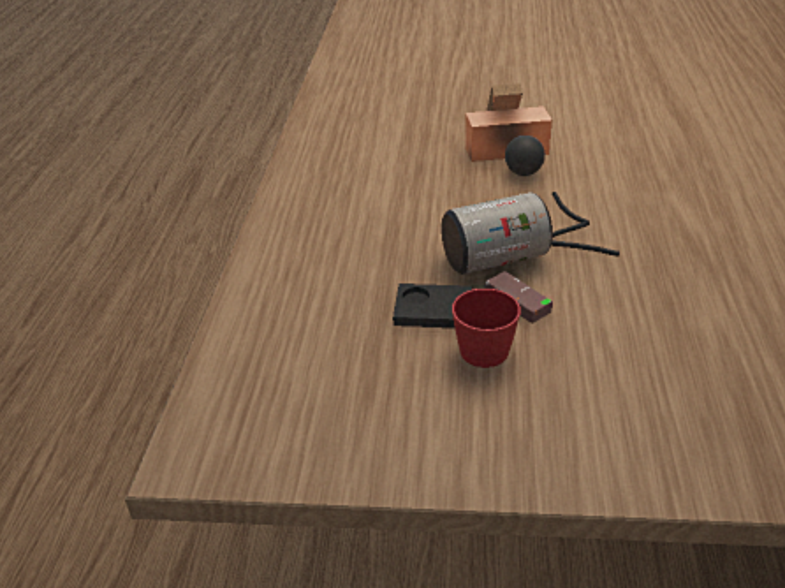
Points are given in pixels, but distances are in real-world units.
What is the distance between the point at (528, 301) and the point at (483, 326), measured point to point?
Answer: approx. 0.062 metres
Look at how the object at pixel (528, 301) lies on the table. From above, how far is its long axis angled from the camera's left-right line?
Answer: approx. 52°
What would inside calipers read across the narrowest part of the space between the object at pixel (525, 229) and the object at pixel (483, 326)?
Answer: approx. 0.078 metres
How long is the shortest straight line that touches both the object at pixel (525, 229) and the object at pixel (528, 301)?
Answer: approx. 0.012 metres
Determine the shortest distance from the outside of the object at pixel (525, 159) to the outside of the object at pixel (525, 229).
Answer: approx. 0.125 metres
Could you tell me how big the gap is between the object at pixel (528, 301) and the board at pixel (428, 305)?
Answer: approx. 0.015 metres
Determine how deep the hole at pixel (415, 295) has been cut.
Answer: approx. 0.007 metres
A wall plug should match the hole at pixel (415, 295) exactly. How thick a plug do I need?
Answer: approx. 0.030 metres
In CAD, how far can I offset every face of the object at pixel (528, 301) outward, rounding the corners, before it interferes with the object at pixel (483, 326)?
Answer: approx. 0.040 metres
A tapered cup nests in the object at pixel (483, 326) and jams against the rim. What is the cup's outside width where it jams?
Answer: approx. 0.063 metres
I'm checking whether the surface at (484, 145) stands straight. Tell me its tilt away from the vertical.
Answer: approx. 0°
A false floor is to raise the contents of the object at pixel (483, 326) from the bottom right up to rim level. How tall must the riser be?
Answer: approx. 0.050 metres
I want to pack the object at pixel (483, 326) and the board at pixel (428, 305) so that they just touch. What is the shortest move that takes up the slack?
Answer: approx. 0.011 metres
